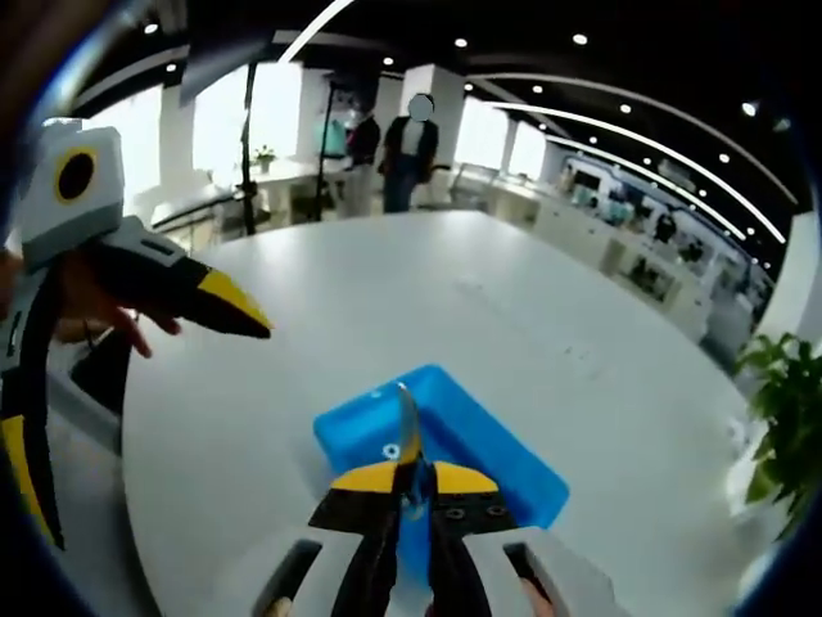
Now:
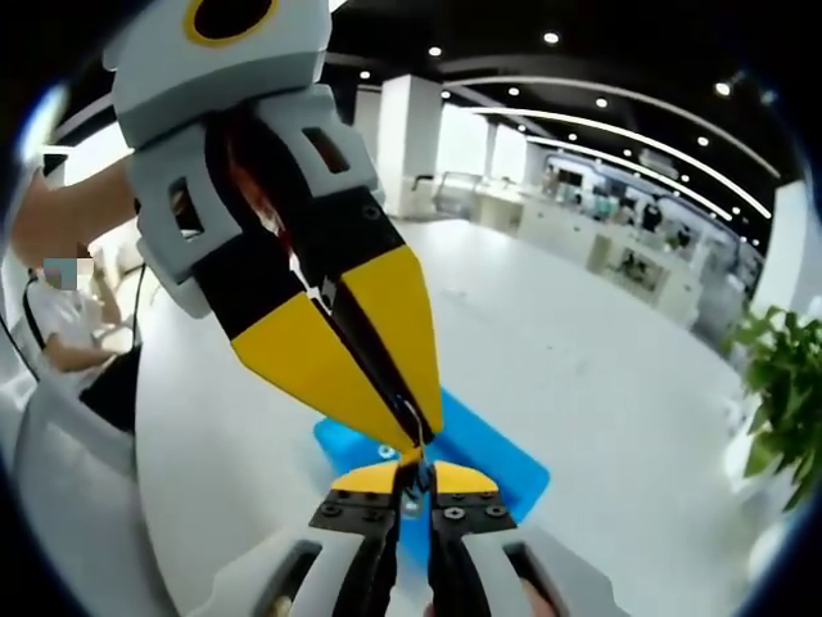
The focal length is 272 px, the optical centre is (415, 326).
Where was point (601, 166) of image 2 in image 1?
[619, 172]
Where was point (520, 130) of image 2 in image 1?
[541, 128]
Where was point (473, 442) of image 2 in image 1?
[482, 446]
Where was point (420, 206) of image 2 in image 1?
[436, 195]
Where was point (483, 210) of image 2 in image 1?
[499, 203]
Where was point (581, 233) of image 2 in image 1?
[595, 236]
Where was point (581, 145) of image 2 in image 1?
[600, 149]
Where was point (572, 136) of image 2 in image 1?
[592, 139]
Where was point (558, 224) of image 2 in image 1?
[572, 225]
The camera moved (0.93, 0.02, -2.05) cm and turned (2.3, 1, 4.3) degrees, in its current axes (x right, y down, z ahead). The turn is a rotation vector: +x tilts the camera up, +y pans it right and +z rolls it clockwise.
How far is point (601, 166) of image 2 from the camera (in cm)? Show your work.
Same point in image 1: (619, 172)
Lens distortion: too large to triangulate
Depth ~ 337.7 cm
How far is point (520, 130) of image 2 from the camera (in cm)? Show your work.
Same point in image 1: (541, 128)
Lens distortion: too large to triangulate
Depth ~ 414.4 cm
